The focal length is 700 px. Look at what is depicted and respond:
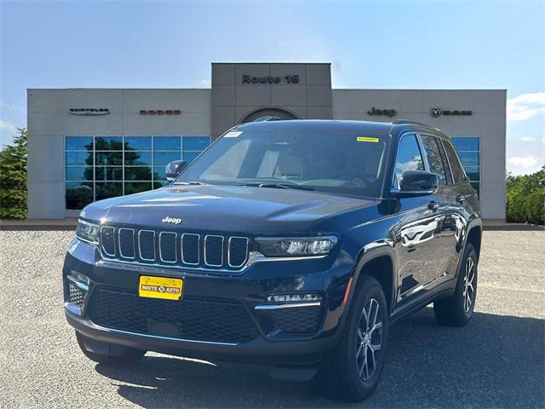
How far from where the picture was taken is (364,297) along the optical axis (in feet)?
14.8

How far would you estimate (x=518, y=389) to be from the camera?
5.14 metres

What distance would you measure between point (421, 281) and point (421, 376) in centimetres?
83

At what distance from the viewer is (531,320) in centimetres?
777

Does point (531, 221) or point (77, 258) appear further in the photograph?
point (531, 221)

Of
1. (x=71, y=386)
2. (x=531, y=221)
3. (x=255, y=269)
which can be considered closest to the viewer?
(x=255, y=269)

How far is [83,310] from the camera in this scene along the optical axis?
4.54 m

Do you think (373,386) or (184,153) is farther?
(184,153)

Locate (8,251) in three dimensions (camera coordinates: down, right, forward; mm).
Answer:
(891, -4971, 13141)

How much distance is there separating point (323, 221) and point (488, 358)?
2.70m

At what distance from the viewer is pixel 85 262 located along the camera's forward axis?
4.54 meters

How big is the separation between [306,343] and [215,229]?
2.82 ft

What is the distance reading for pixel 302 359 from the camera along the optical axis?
413cm

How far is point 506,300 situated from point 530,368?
354cm

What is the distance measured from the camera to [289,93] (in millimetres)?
35062

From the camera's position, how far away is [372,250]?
15.1 ft

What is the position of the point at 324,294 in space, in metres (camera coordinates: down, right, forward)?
(0.53, 0.30, 4.08)

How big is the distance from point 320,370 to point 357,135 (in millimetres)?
2150

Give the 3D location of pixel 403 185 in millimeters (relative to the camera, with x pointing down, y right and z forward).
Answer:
(-144, 984, 5246)

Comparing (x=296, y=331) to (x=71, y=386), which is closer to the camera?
(x=296, y=331)

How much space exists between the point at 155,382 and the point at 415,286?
221 centimetres

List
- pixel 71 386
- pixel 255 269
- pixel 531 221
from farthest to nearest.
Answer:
pixel 531 221
pixel 71 386
pixel 255 269

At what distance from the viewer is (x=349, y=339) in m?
4.34
